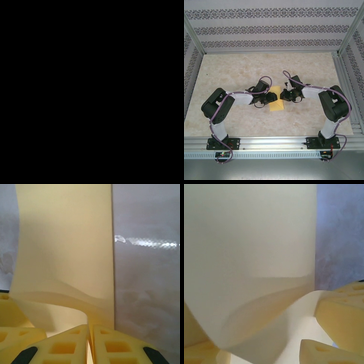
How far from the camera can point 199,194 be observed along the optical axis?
0.229 feet

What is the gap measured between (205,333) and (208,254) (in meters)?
0.036

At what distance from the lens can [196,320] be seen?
7.9cm

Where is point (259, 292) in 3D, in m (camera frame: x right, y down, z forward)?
(-0.008, 0.010, 0.100)

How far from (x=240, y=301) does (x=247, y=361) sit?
3.6 centimetres

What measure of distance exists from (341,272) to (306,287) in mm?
45

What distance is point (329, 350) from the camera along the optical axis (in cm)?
7.7

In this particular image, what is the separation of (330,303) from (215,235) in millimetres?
67

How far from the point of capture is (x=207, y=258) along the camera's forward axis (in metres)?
0.077

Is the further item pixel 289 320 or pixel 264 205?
pixel 289 320

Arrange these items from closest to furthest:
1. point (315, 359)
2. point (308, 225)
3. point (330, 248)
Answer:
point (315, 359)
point (308, 225)
point (330, 248)

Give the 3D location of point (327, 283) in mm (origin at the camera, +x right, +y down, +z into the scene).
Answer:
(41, 7, 145)

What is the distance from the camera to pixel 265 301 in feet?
0.341

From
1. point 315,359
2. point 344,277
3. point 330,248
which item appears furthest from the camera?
point 344,277

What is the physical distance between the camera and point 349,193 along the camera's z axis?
0.462 ft

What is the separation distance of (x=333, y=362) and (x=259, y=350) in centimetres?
5.0

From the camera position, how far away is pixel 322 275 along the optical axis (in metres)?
0.139

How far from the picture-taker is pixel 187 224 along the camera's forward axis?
0.069 metres

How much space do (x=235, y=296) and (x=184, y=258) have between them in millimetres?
31

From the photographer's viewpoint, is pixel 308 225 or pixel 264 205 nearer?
pixel 264 205

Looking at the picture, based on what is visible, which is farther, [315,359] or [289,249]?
[289,249]

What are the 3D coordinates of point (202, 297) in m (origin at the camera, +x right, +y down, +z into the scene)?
(-0.031, 0.010, 0.079)

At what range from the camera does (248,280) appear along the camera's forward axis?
0.094 metres
